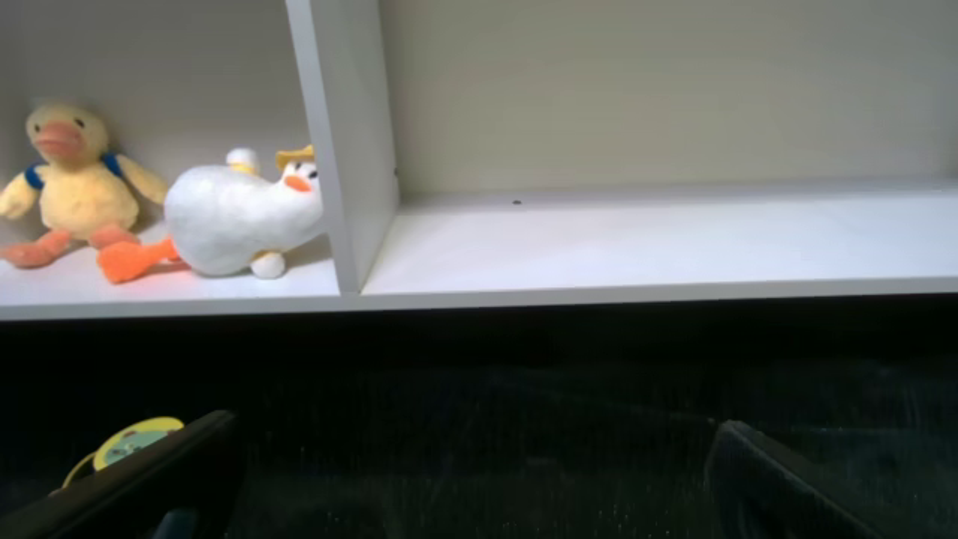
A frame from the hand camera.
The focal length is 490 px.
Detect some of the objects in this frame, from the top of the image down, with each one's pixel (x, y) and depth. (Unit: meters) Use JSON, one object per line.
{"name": "yellow duck plush toy", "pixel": [81, 189], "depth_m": 0.384}
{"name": "white duck plush toy", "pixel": [222, 220], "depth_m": 0.320}

